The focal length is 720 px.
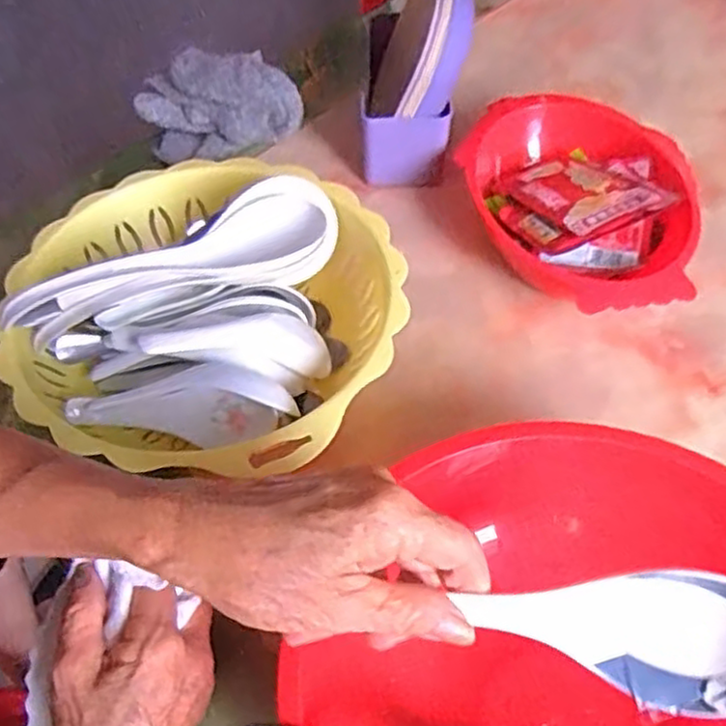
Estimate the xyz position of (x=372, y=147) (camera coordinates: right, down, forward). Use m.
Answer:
(0.004, -0.163, 0.582)

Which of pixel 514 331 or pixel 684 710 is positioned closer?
pixel 684 710

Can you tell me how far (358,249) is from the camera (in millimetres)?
491

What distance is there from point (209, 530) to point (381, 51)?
0.525 meters

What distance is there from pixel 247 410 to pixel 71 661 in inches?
7.11

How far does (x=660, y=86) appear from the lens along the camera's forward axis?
0.684m

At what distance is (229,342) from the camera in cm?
42.2

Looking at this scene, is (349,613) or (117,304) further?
(117,304)

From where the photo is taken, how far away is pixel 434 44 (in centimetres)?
53.1

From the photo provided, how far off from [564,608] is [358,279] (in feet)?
0.874

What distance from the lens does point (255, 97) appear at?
60.3cm

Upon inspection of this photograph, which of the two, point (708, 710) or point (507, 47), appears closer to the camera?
point (708, 710)

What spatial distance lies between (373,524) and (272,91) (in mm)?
457

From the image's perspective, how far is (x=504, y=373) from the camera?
19.19 inches

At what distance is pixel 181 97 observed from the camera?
628 millimetres

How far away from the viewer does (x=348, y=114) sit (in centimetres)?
64.9

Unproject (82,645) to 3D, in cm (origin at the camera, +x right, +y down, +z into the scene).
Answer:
(-12.9, 13.0, 30.5)

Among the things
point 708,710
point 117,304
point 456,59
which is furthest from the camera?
point 456,59

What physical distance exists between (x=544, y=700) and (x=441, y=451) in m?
0.135

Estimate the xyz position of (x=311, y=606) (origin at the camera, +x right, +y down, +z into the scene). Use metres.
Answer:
(-0.018, 0.085, 0.239)

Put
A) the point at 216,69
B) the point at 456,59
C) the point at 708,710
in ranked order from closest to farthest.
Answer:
the point at 708,710 → the point at 456,59 → the point at 216,69

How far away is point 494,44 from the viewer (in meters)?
0.722

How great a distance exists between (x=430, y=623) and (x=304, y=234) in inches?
10.85
